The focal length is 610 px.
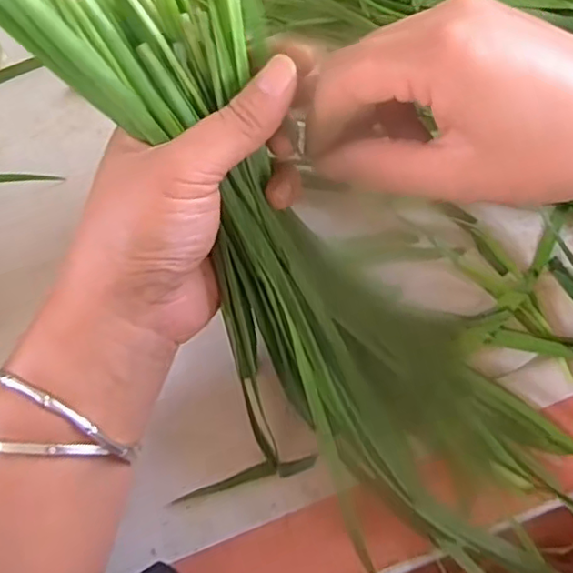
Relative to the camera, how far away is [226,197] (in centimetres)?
22.8

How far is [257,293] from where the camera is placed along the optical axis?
9.66 inches

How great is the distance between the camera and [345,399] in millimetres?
259

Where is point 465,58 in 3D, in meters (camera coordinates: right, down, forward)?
(0.055, -0.070, 0.173)

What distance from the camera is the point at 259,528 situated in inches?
11.18

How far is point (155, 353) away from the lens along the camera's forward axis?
0.236 m

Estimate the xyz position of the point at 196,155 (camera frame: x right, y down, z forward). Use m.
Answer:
(-0.030, -0.048, 0.206)

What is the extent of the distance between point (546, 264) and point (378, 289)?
3.19 inches

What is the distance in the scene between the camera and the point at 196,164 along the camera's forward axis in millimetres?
206

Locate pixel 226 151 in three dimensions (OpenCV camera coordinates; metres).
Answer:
(-0.020, -0.049, 0.207)

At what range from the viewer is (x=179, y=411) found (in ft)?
0.951

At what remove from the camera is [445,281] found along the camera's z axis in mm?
283

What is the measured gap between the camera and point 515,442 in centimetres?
27.3

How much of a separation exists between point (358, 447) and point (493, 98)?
0.498ft
